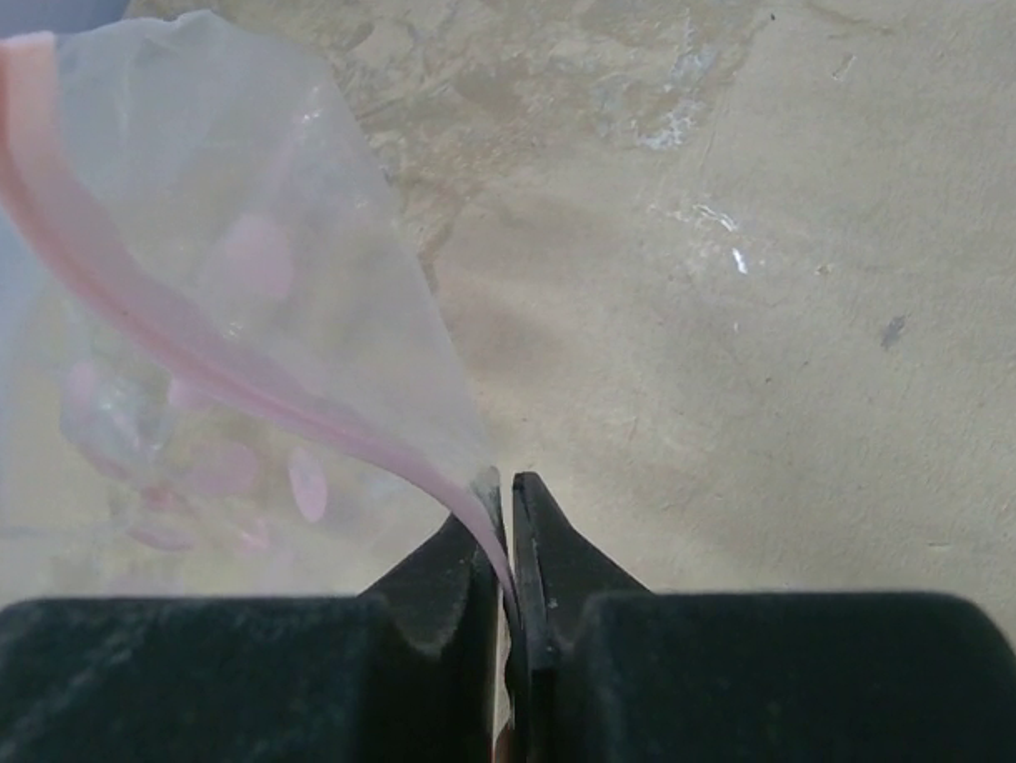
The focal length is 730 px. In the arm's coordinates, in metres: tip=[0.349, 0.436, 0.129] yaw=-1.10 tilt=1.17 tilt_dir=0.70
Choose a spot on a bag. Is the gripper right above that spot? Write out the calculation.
Bag: pixel (177, 405)
Where the gripper would land: (659, 538)
Error right in the image ≈ -0.228 m
Error up in the image ≈ 0.069 m
Image right, in the arm's axes = (cos(yaw), sin(yaw)) = (cos(-1.10), sin(-1.10)) = (0.454, -0.891)
Image up, in the arm's axes = (-sin(yaw), cos(yaw)) = (0.891, 0.454)
Move = error right × image right + error up × image up = -0.228 × (0.454, -0.891) + 0.069 × (0.891, 0.454) = (-0.042, 0.234) m
Target = tip + move = (0.349, 0.436) + (-0.042, 0.234) = (0.307, 0.670) m
Length of the move = √((-0.042)² + 0.234²) = 0.238 m
Lined up (within 0.02 m)? 0.238 ≥ 0.02, so no
